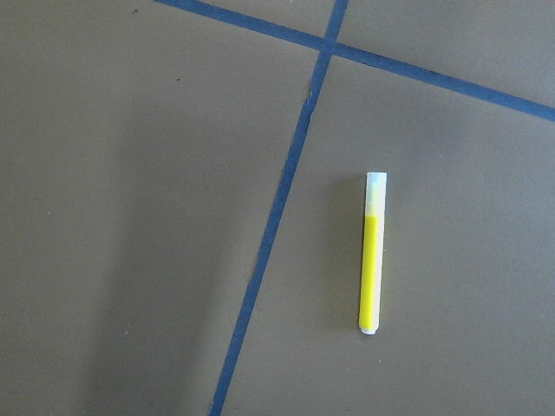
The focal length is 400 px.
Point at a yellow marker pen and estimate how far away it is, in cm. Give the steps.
Position in the image: (375, 211)
Edge pixels: (368, 334), (376, 173)
Span in the image = √((376 − 368)² + (334 − 173)²) = 161 px
True span ≈ 13.3 cm
Depth = focal length × true span / span in the image = 400 × 13.3 / 161 = 33.0 cm
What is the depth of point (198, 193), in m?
0.336
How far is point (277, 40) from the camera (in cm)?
32.6
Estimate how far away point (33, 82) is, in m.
0.334
